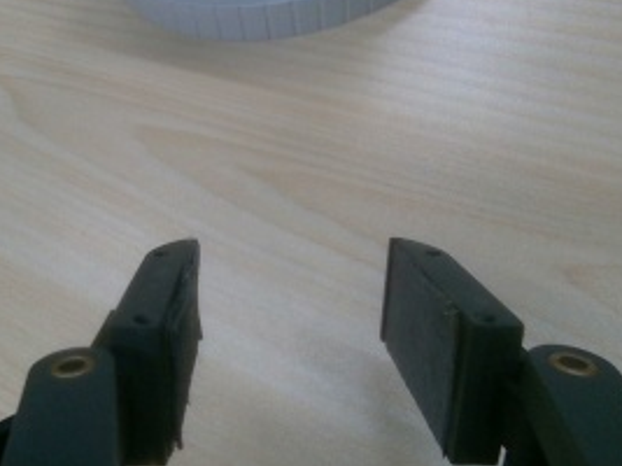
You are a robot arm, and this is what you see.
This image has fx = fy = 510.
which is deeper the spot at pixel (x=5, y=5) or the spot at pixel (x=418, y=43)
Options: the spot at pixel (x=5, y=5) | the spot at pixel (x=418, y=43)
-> the spot at pixel (x=5, y=5)
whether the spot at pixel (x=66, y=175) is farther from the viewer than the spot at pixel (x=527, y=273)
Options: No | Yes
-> Yes
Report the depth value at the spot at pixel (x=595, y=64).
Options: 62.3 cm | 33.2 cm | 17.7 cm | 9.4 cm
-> 17.7 cm
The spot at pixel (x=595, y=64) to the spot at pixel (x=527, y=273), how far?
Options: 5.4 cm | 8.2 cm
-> 8.2 cm
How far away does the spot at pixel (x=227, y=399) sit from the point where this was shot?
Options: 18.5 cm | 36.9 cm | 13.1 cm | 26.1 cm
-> 13.1 cm
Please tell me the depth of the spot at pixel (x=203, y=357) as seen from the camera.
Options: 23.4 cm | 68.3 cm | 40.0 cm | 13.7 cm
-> 13.7 cm
